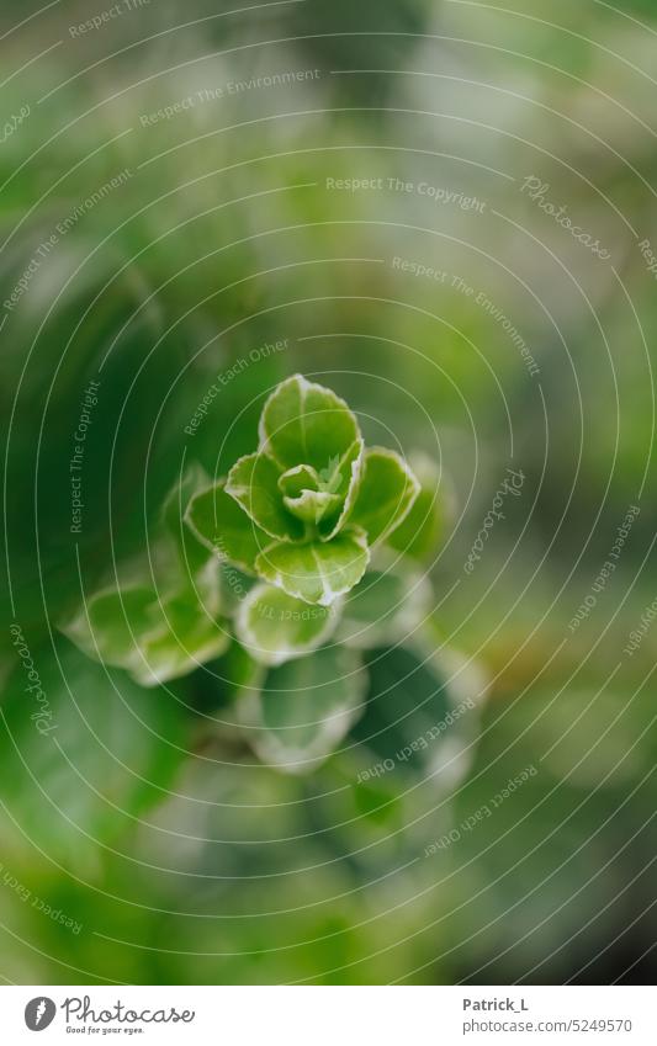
1. If I'm looking through this camera, how far away is the leaf rosette? [centimetres]
roughly 23.6 centimetres
2. How far back from the lens is the green plant at pixel (286, 582)? [centimetres]
roughly 24.4 centimetres
3. the green leaf at pixel (147, 633) further than 16 centimetres from cam
Yes or no?
yes
4. How far is the spot at pixel (502, 643) from me, looking through this camera? [centimetres]
roughly 28.7 centimetres
5. Is the spot at pixel (0, 494) less than 10 centimetres away from where the picture was taken? Yes or no?
no
6. Along the viewing direction, how far away is the spot at pixel (513, 472)? [centimetres]
roughly 29.3 centimetres
7. If you stretched a string from the green plant at pixel (286, 582) straight to the green leaf at pixel (147, 633), how long would it be? [centimetres]
roughly 3.3 centimetres
8. How far is the spot at pixel (571, 500) from where the picture was taken? [centimetres]
roughly 29.3 centimetres
